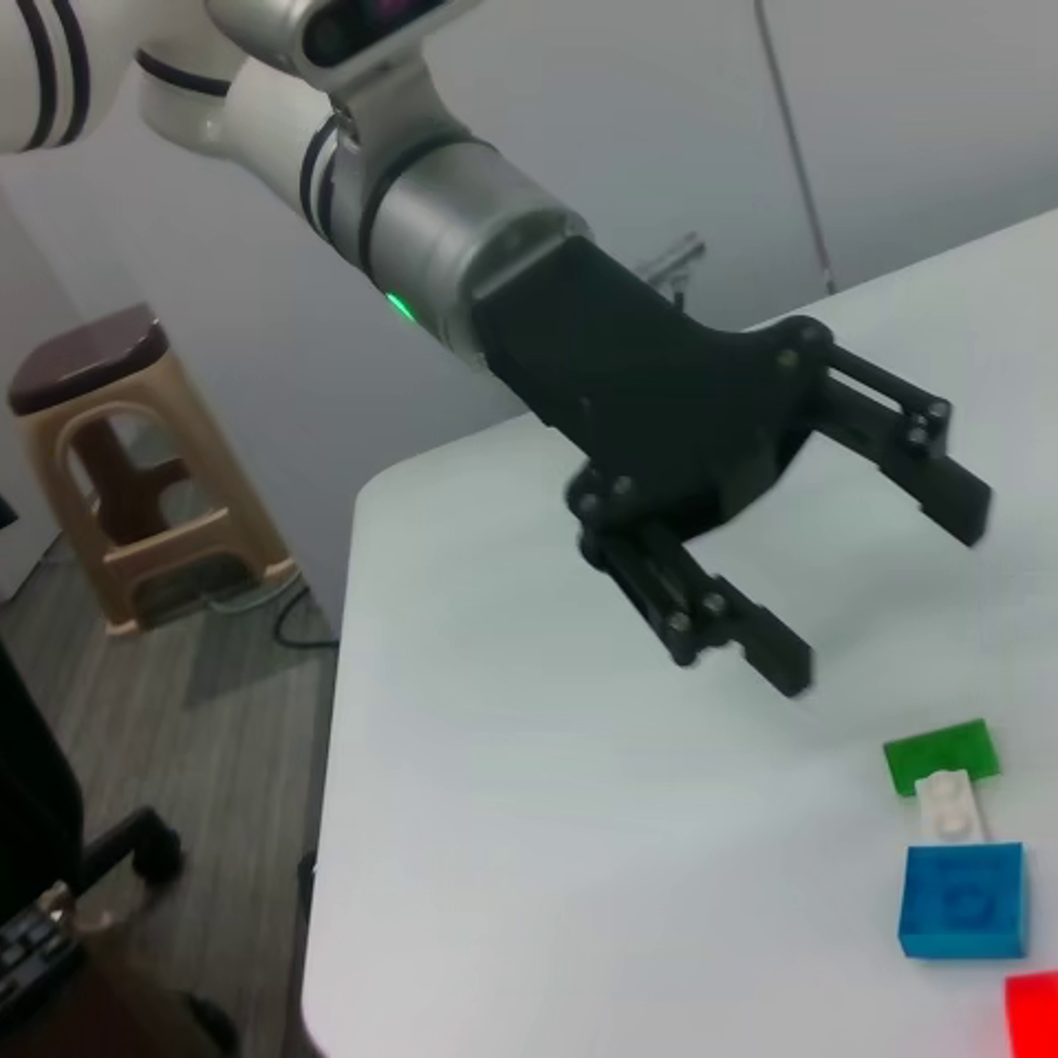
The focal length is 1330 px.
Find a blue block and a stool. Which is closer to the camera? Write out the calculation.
Blue block: at (968, 891), depth ≈ 36.2 cm
Stool: at (155, 571), depth ≈ 224.5 cm
Comparison: 36.2 < 224.5
Answer: blue block
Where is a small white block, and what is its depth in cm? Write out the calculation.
Position in the image: (953, 821)
Edge pixels: (922, 813), (974, 805)
Size in the image = √((974 − 922)² + (813 − 805)²) = 53 px
Physical size ≈ 1.5 cm
Depth = focal length × physical size ÷ size in the image = 1330 × 1.5 ÷ 53 = 37.6 cm
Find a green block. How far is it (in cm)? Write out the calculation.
Position in the image: (962, 748)
Edge pixels: (892, 772), (992, 745)
Size in the image = √((992 − 892)² + (772 − 745)²) = 104 px
Physical size ≈ 3.1 cm
Depth = focal length × physical size ÷ size in the image = 1330 × 3.1 ÷ 104 = 39.6 cm
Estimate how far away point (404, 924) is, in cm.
44.4
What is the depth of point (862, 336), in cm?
67.9
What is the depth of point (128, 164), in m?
0.753
